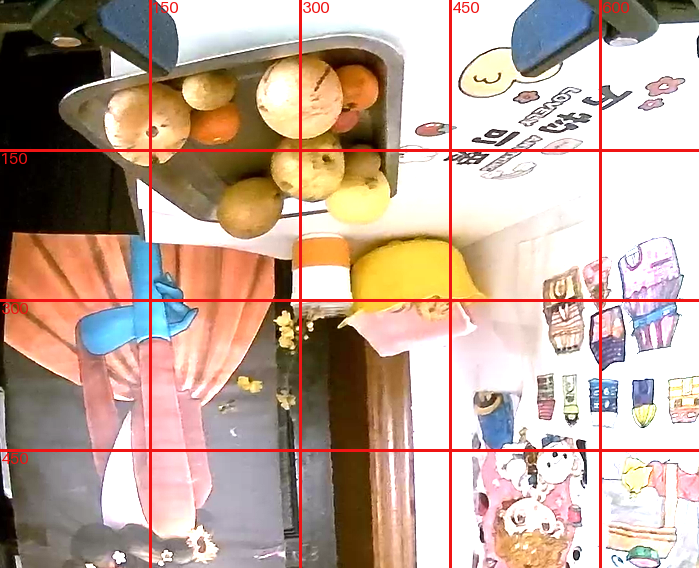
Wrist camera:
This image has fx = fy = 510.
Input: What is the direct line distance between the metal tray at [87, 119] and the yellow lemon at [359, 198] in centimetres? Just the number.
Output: 22.2
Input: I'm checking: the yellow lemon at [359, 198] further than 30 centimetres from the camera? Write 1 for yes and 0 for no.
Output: 1
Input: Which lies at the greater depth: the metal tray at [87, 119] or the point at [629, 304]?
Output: point at [629, 304]
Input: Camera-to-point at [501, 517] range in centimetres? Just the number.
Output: 69.9
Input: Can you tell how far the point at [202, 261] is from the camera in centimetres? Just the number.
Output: 102.4
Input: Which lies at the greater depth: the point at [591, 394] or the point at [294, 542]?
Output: point at [294, 542]
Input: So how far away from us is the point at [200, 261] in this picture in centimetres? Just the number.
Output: 102.4
